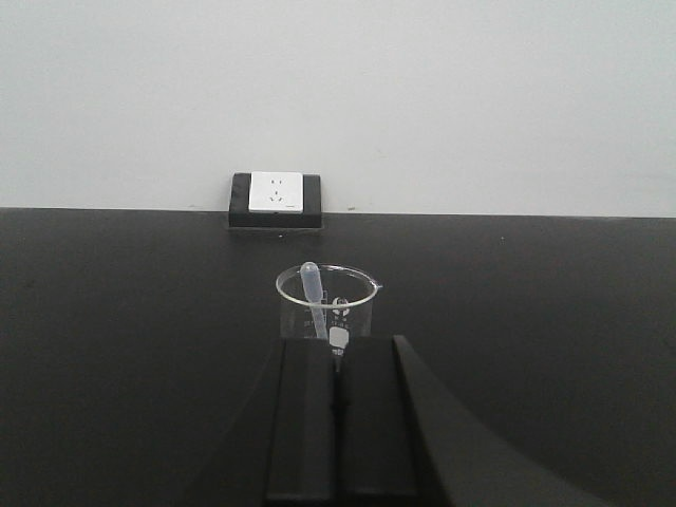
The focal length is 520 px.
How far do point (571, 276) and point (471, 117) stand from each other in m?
0.329

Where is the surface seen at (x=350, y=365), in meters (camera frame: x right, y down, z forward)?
(0.003, 0.027, 0.108)

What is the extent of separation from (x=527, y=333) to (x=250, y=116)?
0.548 meters

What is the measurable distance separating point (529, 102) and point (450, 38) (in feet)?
0.564

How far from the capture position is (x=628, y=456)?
14.40 inches

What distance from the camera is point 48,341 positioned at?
0.483 metres

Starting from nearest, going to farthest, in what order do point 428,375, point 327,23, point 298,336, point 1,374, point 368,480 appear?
point 368,480 → point 428,375 → point 298,336 → point 1,374 → point 327,23

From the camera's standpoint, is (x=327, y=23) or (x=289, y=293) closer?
(x=289, y=293)

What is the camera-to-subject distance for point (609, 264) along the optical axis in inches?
28.29

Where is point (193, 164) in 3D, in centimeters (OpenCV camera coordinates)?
(-23.9, -12.1, 86.9)

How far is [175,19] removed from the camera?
0.800m

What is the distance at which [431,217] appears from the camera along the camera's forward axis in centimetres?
90.4

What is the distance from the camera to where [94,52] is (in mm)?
807

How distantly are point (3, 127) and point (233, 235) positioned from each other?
1.351 feet

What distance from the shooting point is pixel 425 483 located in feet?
0.224

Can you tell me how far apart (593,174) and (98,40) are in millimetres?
840

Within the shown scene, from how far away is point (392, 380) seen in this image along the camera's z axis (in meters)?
0.095

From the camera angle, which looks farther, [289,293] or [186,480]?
[289,293]

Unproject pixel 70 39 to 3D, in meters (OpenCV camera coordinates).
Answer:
(-0.406, -0.300, 0.799)

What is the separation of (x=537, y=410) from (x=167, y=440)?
27.7 cm

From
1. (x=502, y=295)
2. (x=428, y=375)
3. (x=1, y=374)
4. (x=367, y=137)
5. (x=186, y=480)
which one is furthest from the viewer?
(x=367, y=137)

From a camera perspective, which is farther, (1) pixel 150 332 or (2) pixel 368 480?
(1) pixel 150 332

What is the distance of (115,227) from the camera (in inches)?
31.25
